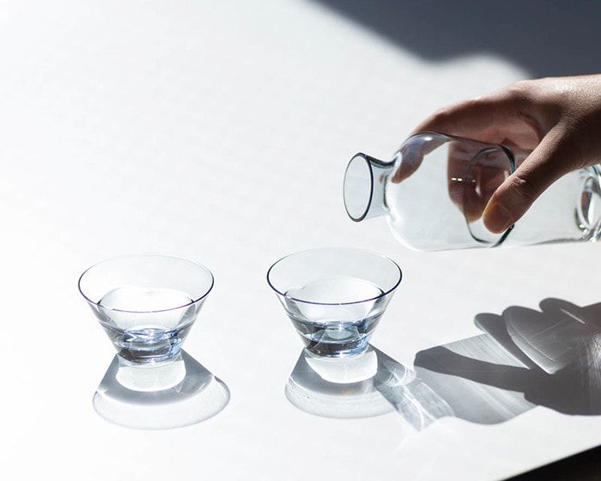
[INFO] the glass cup rim at pixel (144,255) overall length: 0.085 m
[INFO] the conical glass cup at pixel (147,304) real width: 0.073 m
[INFO] dist the glass cup rim at pixel (144,255) to the conical glass cup at pixel (147,304): 0.035 m
